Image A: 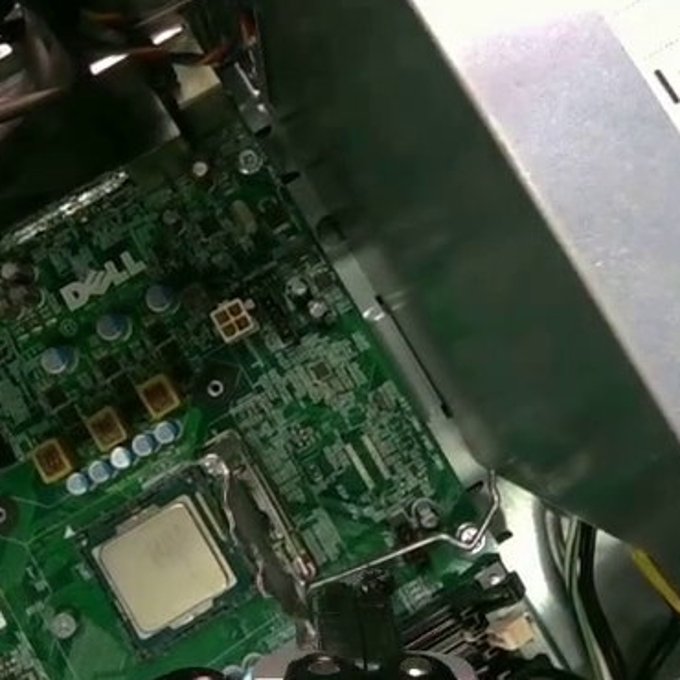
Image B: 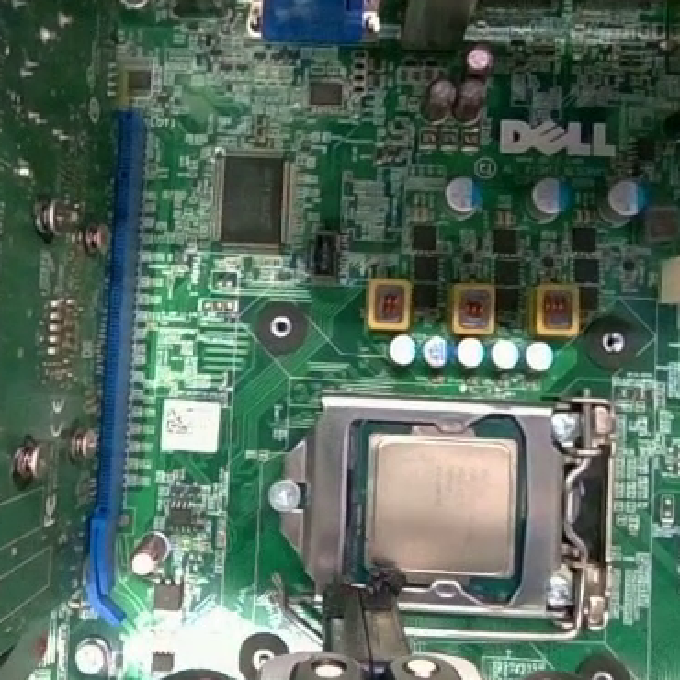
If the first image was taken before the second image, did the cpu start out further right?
no
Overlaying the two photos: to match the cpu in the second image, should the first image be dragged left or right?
right
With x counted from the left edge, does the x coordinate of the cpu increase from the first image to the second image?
yes
